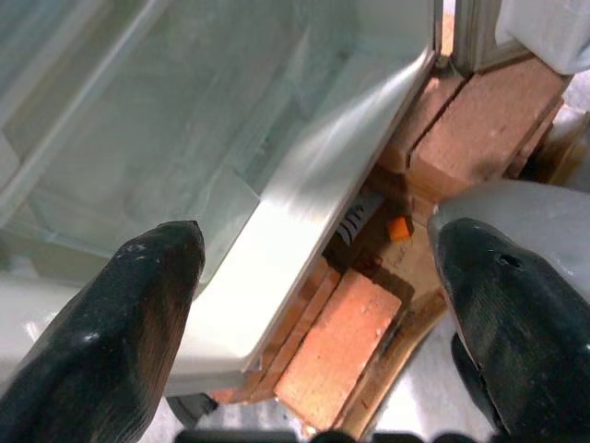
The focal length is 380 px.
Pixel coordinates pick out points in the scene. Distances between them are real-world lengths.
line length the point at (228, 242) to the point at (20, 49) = 24.7 cm
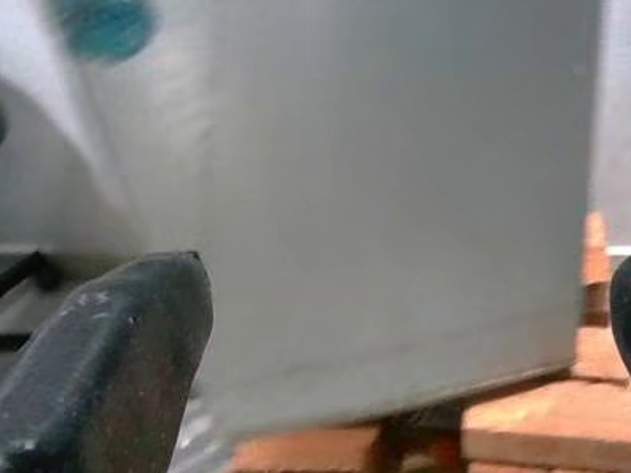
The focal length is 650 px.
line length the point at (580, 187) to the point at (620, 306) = 59.4 cm
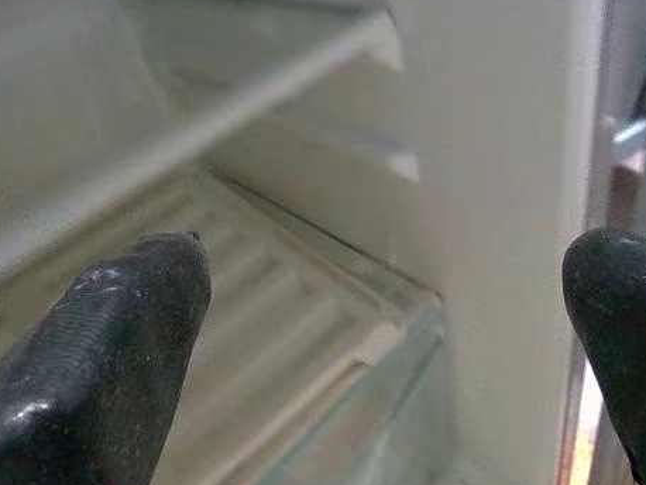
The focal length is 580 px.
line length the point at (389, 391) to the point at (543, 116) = 22.9 cm
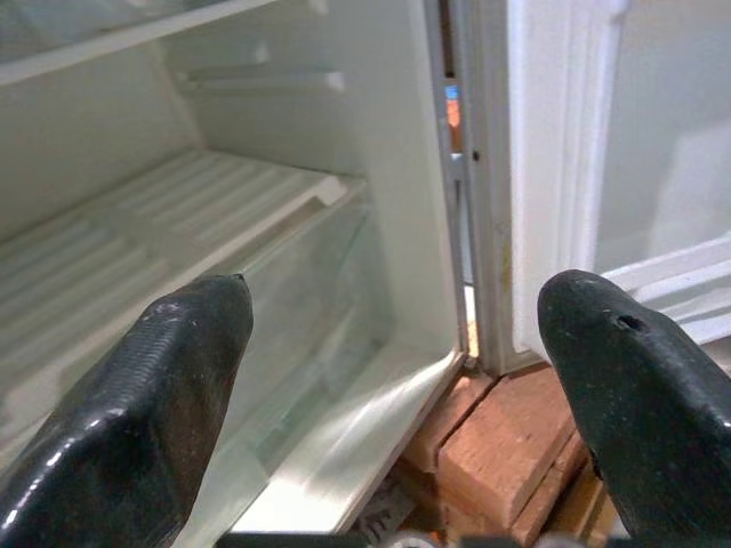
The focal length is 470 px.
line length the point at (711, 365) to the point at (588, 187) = 30.6 cm
